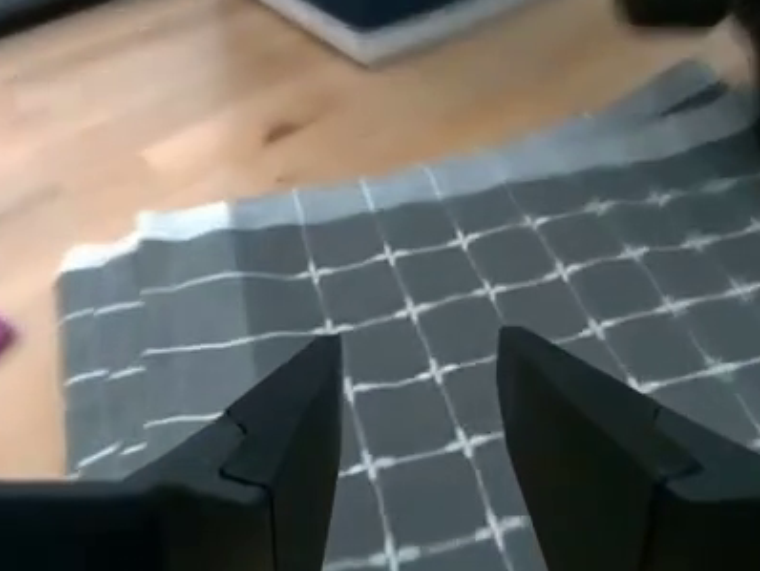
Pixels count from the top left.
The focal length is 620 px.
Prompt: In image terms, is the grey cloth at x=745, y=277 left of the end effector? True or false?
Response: False

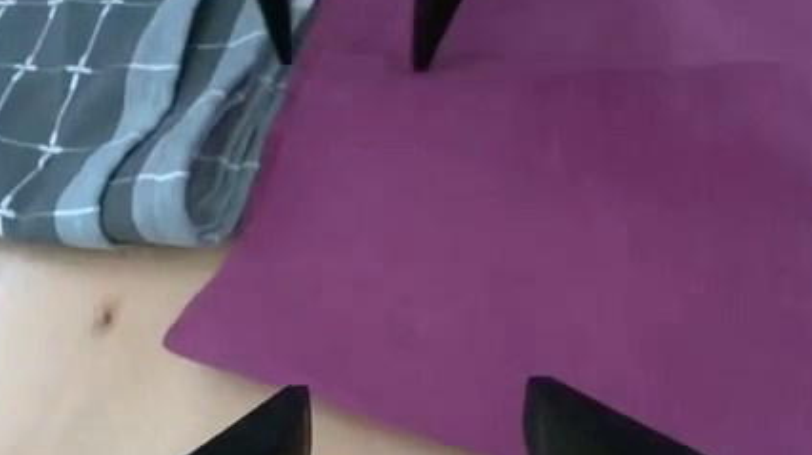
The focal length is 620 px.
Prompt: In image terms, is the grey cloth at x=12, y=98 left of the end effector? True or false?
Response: True

